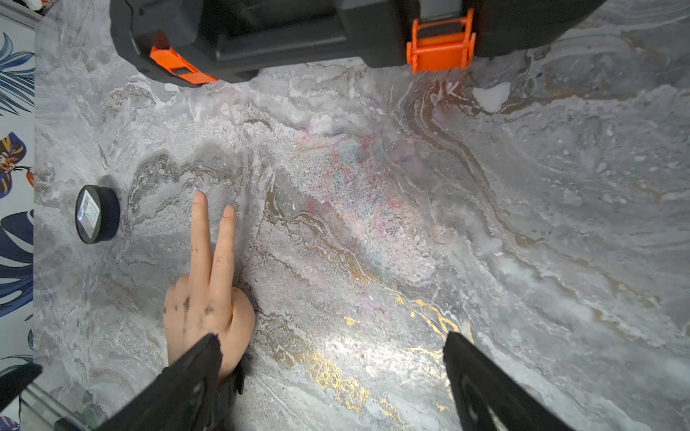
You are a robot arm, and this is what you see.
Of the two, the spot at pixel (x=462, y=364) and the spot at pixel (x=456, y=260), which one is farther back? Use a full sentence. Comparing how far the spot at pixel (x=462, y=364) and the spot at pixel (x=456, y=260) are from the camera, the farther is the spot at pixel (x=456, y=260).
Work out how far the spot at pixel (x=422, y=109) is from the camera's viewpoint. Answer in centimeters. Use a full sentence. From the look of it, the spot at pixel (x=422, y=109) is 18.5 cm from the camera.
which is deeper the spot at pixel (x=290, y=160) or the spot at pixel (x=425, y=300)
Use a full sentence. Measured from the camera, the farther of the spot at pixel (x=290, y=160) and the spot at pixel (x=425, y=300) is the spot at pixel (x=290, y=160).
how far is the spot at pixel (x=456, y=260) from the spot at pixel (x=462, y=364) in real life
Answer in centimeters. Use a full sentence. The real-world distance between the spot at pixel (x=462, y=364) and the spot at pixel (x=456, y=260) is approximately 10.1 cm.
